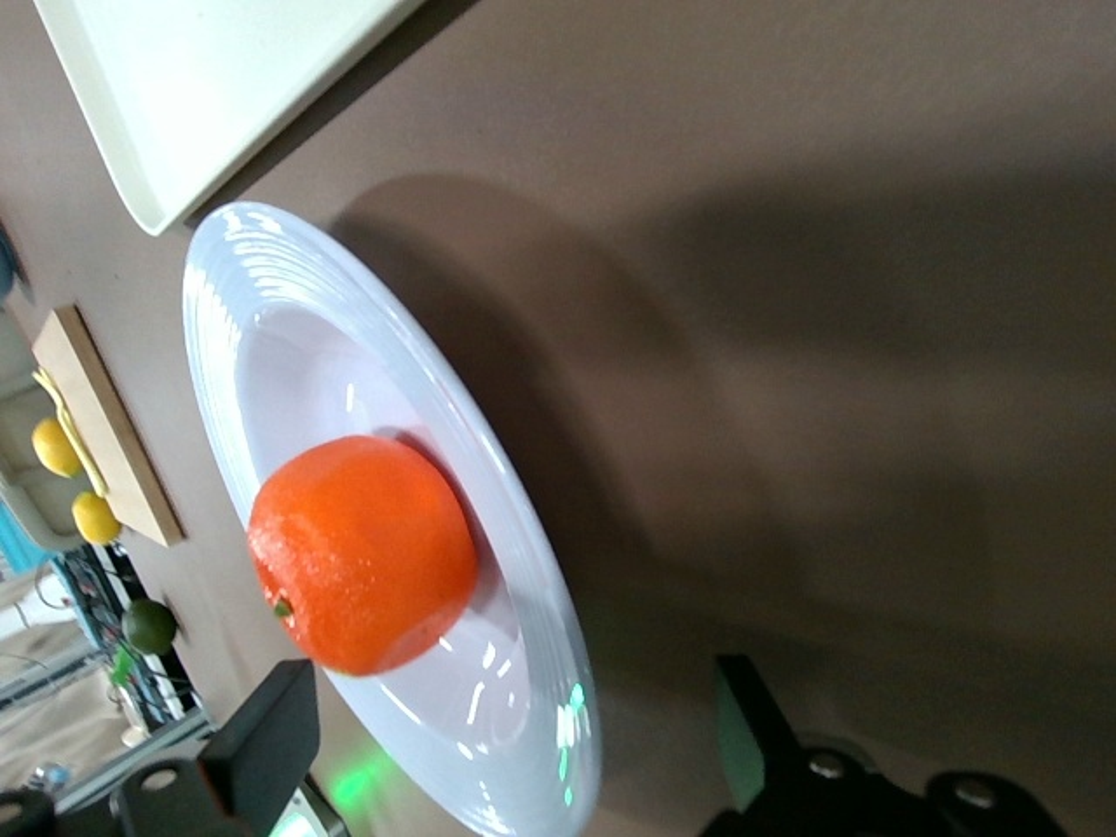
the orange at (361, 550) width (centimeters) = 6.4
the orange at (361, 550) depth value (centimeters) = 18.5
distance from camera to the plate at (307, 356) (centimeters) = 22.9
